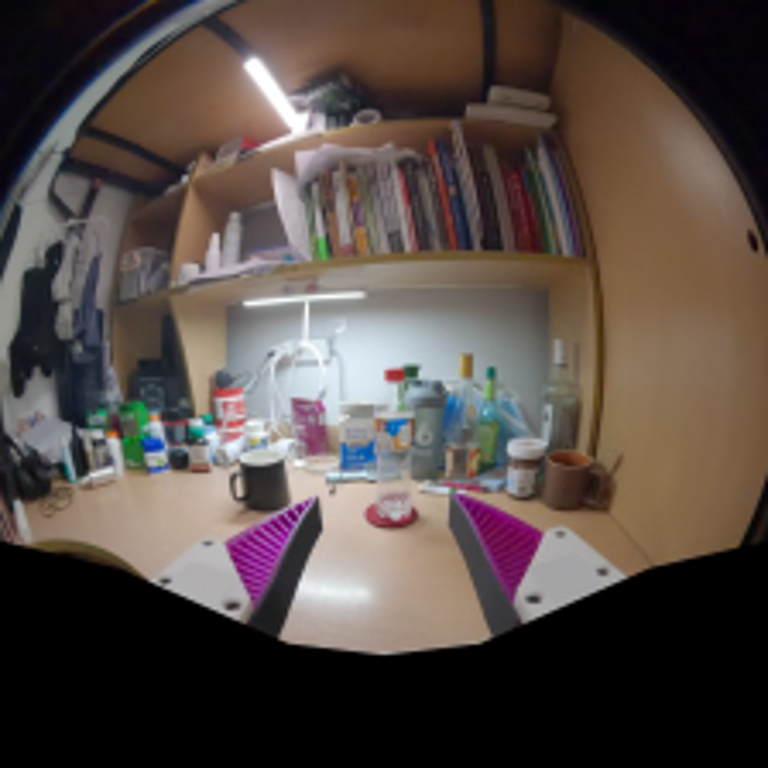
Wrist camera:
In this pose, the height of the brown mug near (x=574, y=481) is 0.094 meters.
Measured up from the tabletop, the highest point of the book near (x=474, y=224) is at 0.783 meters.
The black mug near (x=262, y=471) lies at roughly 0.482 meters from the camera.
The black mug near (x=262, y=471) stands 0.096 meters high.
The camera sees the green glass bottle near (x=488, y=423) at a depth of 0.655 meters.
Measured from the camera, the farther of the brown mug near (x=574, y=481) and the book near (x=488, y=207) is the book.
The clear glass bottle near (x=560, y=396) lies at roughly 0.574 meters from the camera.
